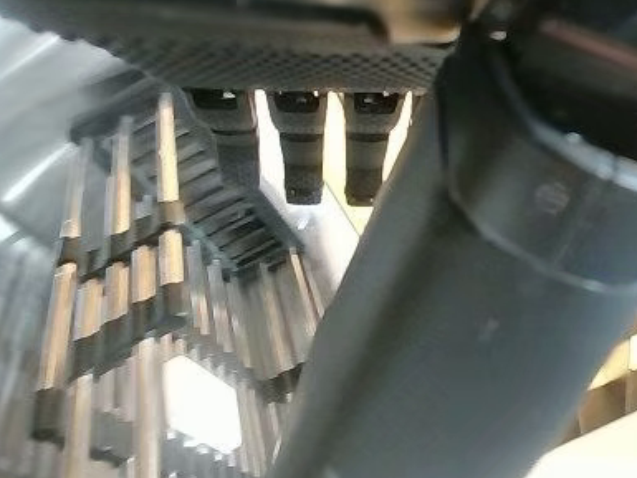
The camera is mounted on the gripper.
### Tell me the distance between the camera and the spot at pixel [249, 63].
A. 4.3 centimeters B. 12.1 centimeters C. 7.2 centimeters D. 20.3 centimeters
C

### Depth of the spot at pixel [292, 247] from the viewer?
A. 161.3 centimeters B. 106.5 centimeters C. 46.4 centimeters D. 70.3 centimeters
C

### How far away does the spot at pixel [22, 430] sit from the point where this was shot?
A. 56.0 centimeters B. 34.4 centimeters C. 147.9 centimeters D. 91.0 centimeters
B

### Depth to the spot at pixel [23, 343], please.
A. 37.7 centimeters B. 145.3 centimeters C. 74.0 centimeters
A

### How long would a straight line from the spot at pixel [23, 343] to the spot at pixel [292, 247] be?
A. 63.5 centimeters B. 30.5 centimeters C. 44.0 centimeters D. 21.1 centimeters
D

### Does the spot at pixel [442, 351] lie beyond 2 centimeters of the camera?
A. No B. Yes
B

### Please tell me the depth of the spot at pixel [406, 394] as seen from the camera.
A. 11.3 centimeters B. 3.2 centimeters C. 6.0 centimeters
C

